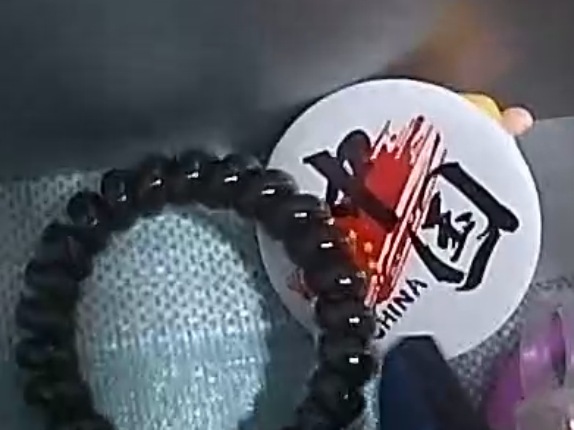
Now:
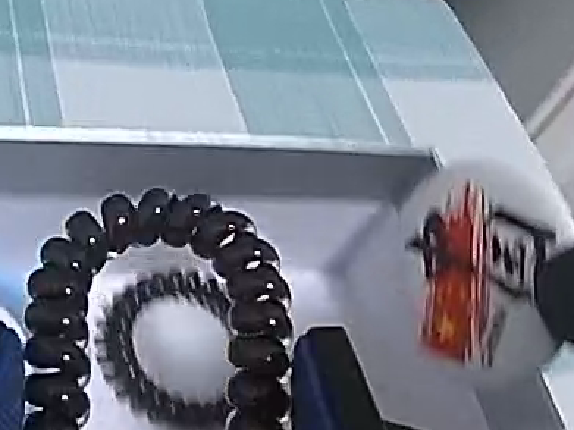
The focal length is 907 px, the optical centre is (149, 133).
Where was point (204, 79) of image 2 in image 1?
out of view
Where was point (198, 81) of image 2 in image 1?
out of view
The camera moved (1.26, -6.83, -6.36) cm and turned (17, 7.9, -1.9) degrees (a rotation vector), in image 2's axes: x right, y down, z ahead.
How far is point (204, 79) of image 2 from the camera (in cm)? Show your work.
Match in image 1: out of view, so can't triangulate
Depth by eye ≈ 35.0 cm
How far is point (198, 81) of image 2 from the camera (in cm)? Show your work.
Match in image 1: out of view, so can't triangulate
Depth by eye ≈ 34.9 cm
